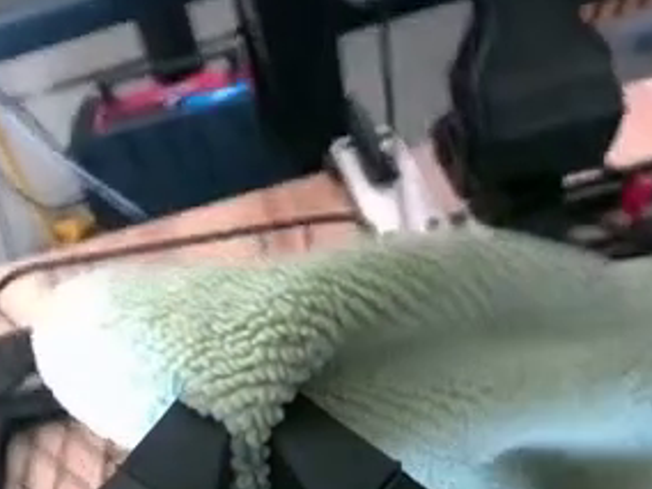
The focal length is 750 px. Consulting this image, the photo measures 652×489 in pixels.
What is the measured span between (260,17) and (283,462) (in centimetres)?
71.4

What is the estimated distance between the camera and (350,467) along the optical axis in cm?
7.7

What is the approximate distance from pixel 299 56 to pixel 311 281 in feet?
2.284

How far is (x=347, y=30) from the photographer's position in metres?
0.761

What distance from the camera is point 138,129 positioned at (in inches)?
62.94

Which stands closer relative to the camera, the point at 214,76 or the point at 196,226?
the point at 196,226

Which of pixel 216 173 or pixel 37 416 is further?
pixel 216 173

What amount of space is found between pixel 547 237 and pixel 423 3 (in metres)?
0.342

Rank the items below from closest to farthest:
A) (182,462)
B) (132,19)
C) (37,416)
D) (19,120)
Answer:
(182,462)
(37,416)
(132,19)
(19,120)

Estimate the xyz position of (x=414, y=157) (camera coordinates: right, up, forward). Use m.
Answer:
(0.064, 0.066, 0.602)

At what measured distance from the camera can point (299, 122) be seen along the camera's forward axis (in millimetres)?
807

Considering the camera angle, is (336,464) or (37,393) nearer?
(336,464)

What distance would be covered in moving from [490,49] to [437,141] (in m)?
0.091

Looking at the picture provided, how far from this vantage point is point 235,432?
8.7 centimetres

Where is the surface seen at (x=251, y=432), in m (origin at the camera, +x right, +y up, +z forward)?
(-0.009, -0.022, 0.087)

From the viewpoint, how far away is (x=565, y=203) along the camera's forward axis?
0.511 meters

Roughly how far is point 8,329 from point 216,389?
0.508 meters

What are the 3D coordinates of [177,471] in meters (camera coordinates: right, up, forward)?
(-0.015, -0.023, 0.072)

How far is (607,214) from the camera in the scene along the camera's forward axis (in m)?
0.522

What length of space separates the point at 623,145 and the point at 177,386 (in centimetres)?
54.7

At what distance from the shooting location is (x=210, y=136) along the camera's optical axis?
164.0 centimetres

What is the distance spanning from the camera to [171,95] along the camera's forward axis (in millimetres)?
1675

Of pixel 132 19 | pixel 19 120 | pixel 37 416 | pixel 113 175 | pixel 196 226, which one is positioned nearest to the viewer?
pixel 37 416
